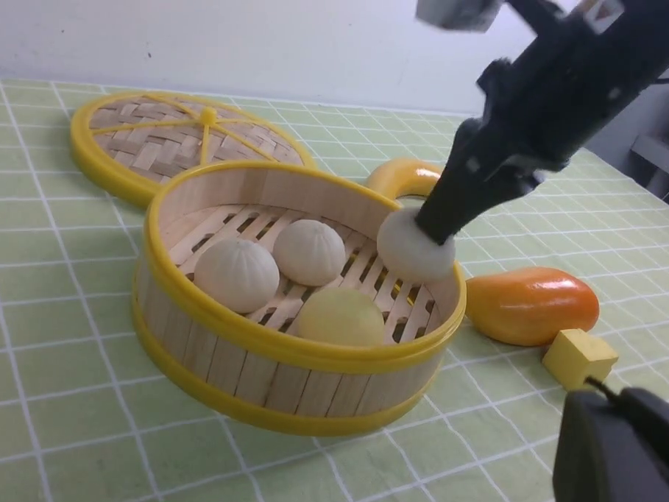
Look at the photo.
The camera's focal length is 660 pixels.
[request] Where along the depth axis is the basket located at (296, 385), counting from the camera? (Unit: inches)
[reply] 14.7
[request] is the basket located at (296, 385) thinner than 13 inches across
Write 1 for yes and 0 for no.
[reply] 1
